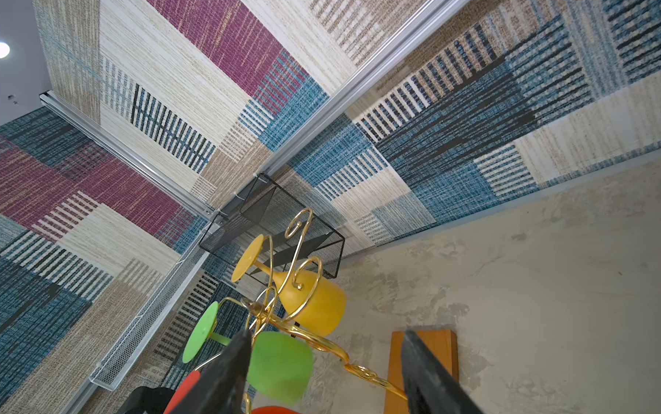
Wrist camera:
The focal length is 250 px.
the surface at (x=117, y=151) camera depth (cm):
77
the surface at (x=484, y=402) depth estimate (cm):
35
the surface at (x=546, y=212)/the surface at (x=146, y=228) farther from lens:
surface at (x=146, y=228)
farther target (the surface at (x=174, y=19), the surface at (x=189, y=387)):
surface at (x=174, y=19)
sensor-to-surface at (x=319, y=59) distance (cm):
45
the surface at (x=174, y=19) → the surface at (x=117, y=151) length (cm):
53
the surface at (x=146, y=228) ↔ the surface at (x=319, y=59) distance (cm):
72
